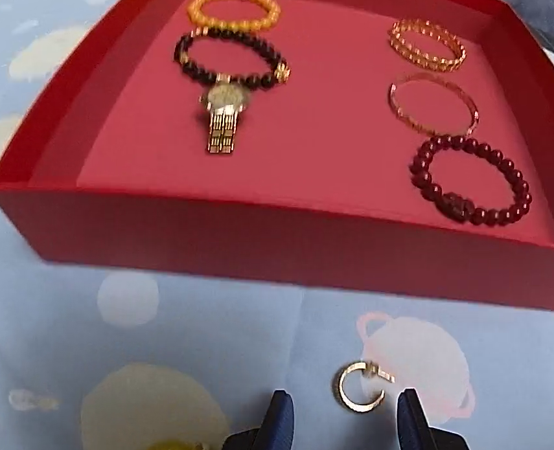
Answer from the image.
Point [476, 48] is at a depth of 269 millimeters.
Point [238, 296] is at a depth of 138 millimeters.
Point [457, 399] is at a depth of 122 millimeters.
